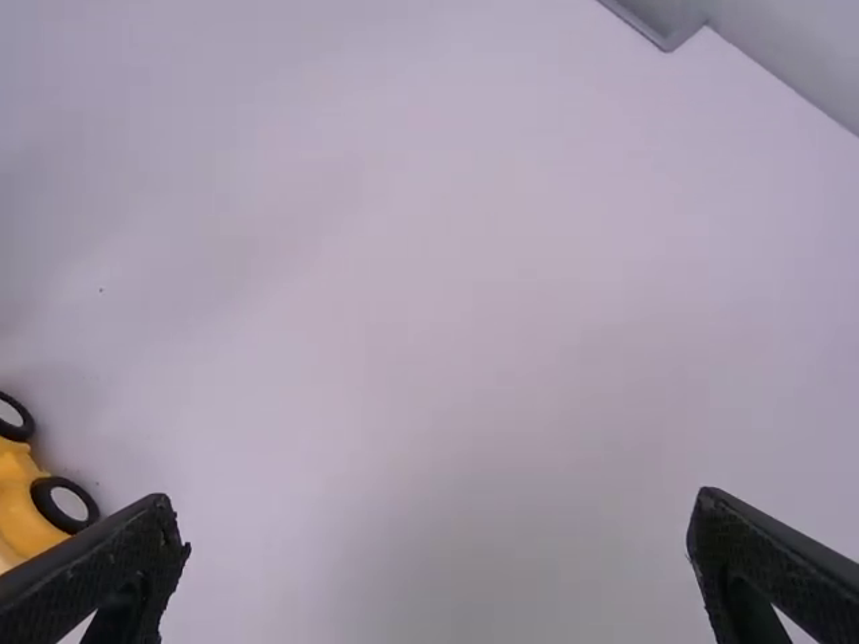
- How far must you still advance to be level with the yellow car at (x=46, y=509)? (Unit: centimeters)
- about 6.8 centimeters
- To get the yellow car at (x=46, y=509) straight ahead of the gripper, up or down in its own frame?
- down
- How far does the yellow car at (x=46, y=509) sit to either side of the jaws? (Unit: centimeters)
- 13.9 centimeters left
